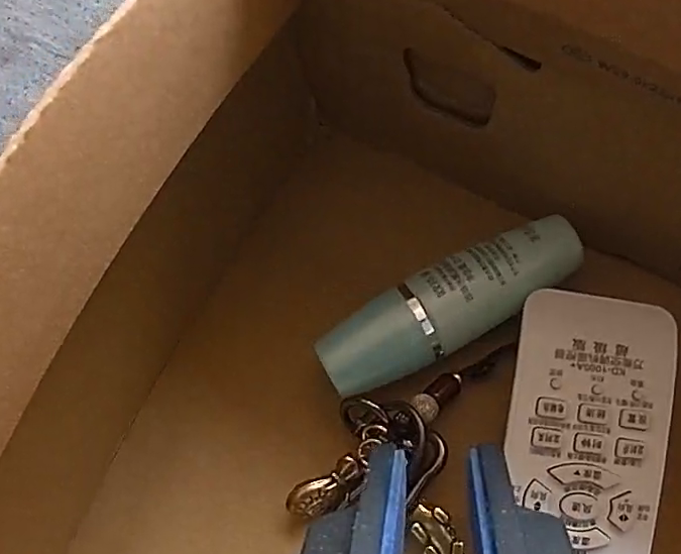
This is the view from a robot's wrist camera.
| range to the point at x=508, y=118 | 16.8 centimeters |
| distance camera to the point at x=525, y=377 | 16.5 centimeters |
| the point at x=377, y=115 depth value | 20.3 centimeters |
